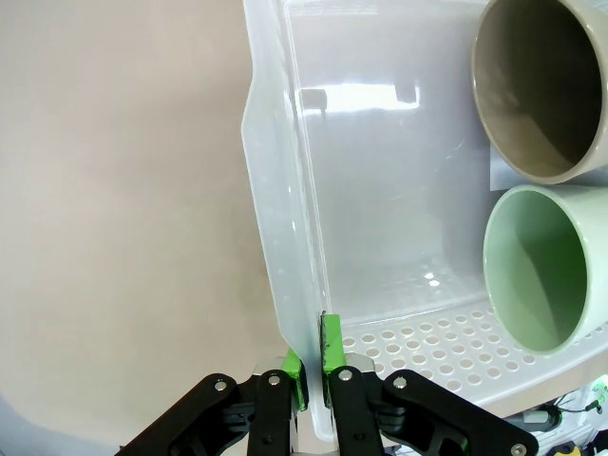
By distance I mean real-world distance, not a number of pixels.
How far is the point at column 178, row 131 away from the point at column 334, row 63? 9.4 cm
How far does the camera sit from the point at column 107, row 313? 22.0 cm
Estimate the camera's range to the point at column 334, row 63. 16.6 cm
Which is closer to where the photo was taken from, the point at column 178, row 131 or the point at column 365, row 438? the point at column 365, row 438
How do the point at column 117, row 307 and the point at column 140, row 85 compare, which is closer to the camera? the point at column 140, row 85
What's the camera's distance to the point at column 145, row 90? 17.0 cm
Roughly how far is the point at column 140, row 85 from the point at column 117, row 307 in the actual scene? 15.1 cm
